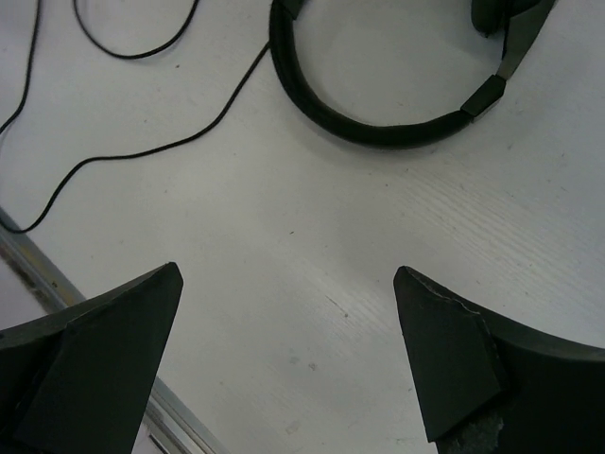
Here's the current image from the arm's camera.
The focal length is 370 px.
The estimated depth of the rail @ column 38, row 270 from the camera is 367 millimetres.
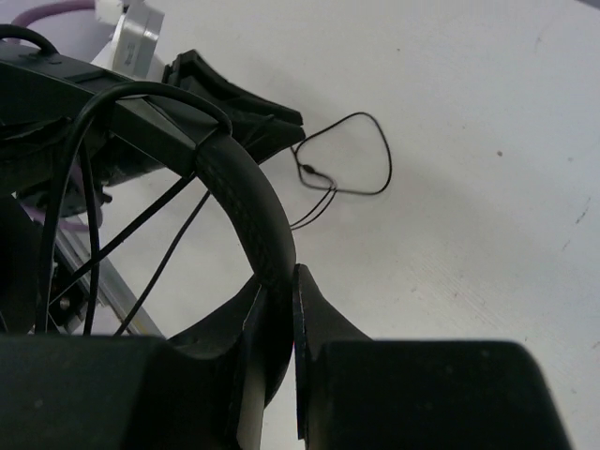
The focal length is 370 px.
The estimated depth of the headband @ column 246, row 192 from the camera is 103 millimetres.
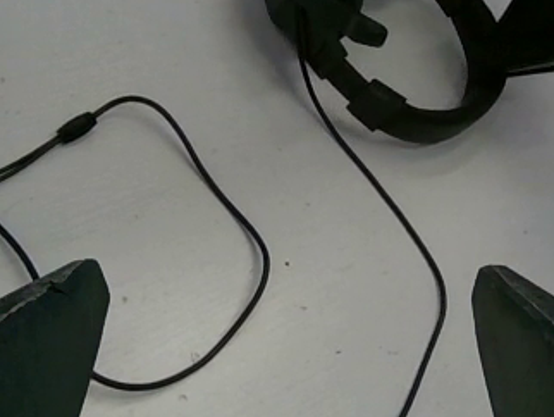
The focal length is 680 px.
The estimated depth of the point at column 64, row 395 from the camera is 130 millimetres.
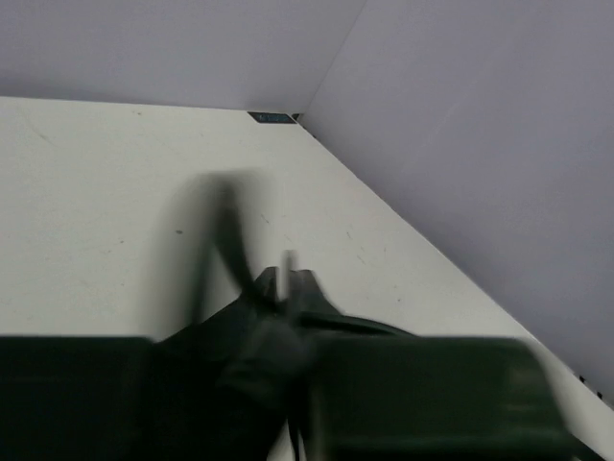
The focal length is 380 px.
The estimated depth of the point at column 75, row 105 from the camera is 423 millimetres.
